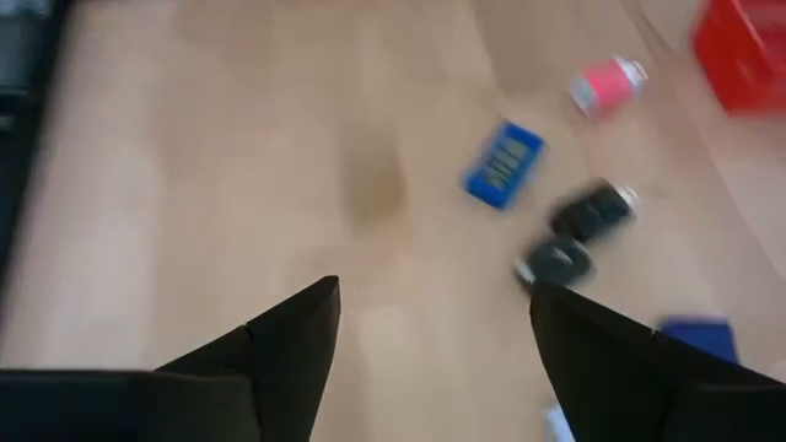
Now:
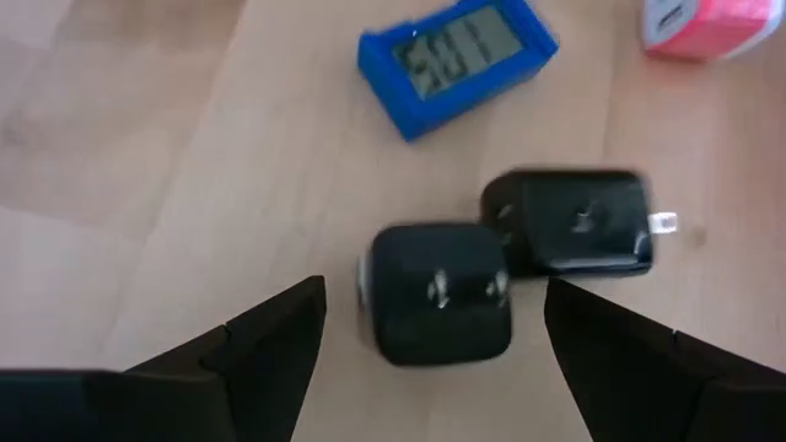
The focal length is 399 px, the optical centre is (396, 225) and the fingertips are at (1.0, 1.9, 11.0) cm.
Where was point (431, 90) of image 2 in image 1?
[503, 185]
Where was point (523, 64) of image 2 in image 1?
[532, 155]
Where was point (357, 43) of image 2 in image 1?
[458, 178]
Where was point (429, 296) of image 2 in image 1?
[563, 261]
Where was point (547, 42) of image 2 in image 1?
[538, 141]
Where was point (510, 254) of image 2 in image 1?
[573, 238]
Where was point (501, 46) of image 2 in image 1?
[519, 151]
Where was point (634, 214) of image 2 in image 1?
[614, 202]
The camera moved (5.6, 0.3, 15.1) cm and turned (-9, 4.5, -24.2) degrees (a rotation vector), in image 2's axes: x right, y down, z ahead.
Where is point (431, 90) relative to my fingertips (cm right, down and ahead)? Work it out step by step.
Same point in image 1: (503, 185)
Lens distortion: small
Without the rotation = (503, 185) rotated by (9, -4.5, 24.2) degrees = (493, 165)
Shift in y = 165 - 90 = 75 px
Pixels from centre = 165 - 225 = -60 px
Depth = (focal length * move down - pixels from centre * move ahead) / shift = (399 * 0.3 - (-60) * 15.1) / 75 = (119.7 - (-906)) / 75 = 1025.7 / 75 = 13.7 cm
Right of the camera = (x - centre x) * depth / focal length = (431 - 396) * 13.7 / 399 = 1.2 cm
Down from the camera = (y - centre y) * depth / focal length = (90 - 225) * 13.7 / 399 = -4.6 cm
Offset = (right, down, depth) - fingertips = (1.2, -4.6, 13.7) - (1.0, 1.9, 11.0) = (0.2, -6.5, 2.7) cm
Between the fingers? no
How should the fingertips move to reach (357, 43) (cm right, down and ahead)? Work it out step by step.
Same point in image 1: (458, 178)
Lens distortion: small
Without the rotation = (458, 178) rotated by (9, -4.5, 24.2) degrees = (455, 139)
Shift in x = 455 - 357 = 98 px
Pixels from centre = 455 - 396 = 59 px
Depth = (focal length * move right - pixels from centre * move ahead) / shift = (399 * 5.6 - 59 * 15.1) / 98 = (2234.4 - 890.9) / 98 = 1343.5 / 98 = 13.7 cm
Right of the camera = (x - centre x) * depth / focal length = (357 - 396) * 13.7 / 399 = -1.3 cm
Down from the camera = (y - centre y) * depth / focal length = (43 - 225) * 13.7 / 399 = -6.2 cm
Offset = (right, down, depth) - fingertips = (-1.3, -6.2, 13.7) - (1.0, 1.9, 11.0) = (-2.3, -8.1, 2.7) cm
Between the fingers? no
